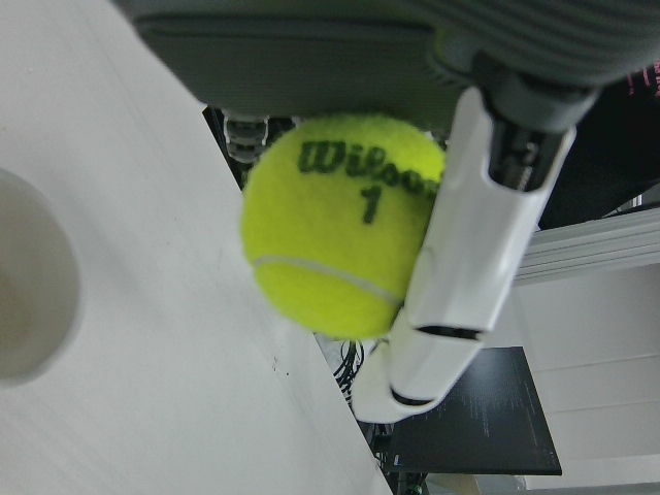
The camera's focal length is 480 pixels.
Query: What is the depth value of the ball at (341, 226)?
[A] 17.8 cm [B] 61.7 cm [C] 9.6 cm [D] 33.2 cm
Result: C
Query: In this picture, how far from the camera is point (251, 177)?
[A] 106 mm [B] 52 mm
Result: A
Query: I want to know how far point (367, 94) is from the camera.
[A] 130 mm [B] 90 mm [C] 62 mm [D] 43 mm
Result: B
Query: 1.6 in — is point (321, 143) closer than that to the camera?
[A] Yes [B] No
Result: B
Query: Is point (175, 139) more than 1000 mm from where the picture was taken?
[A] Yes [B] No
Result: B
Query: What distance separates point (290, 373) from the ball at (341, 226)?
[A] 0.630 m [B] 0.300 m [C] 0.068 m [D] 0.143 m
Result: A
